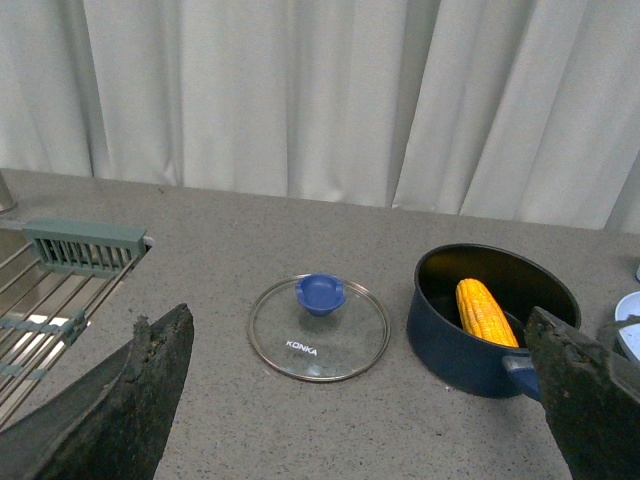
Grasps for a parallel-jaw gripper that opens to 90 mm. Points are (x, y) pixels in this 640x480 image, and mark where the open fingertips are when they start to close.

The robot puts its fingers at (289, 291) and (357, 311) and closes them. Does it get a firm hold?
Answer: Yes

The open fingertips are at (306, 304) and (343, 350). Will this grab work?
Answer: No

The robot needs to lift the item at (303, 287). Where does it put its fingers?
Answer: [[285, 306], [352, 311]]

